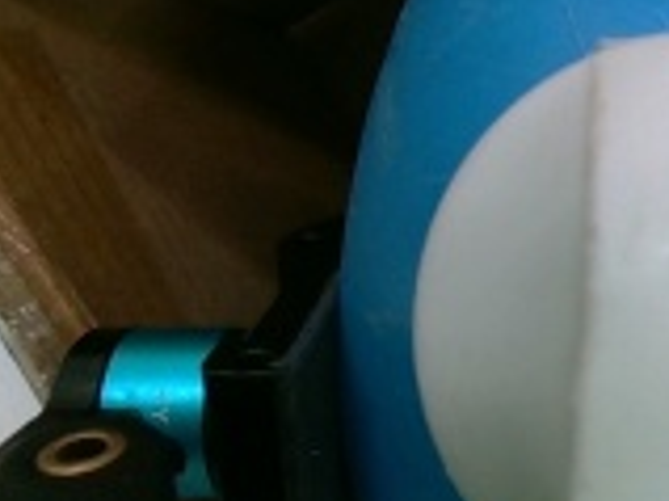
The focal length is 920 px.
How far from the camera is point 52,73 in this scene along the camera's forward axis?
0.11 metres

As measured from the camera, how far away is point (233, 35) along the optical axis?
0.631 ft

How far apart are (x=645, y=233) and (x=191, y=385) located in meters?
0.04

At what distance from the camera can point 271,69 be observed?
0.20m

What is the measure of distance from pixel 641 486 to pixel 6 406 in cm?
26.4

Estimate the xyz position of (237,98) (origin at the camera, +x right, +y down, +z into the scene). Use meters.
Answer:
(-0.016, -0.027, 0.174)

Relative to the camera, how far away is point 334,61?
243mm

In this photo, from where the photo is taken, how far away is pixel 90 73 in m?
0.12

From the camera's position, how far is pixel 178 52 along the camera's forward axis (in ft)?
0.51

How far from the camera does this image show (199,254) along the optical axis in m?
0.10

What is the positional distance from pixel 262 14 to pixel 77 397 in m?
0.15

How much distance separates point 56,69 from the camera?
115 millimetres

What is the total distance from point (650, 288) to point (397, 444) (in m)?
0.04

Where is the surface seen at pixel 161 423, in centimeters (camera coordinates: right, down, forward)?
(-1.3, 1.4, 7.9)

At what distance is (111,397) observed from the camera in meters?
0.08

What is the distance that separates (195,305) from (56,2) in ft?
0.15

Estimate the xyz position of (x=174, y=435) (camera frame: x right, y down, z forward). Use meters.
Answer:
(-0.012, 0.015, 0.079)
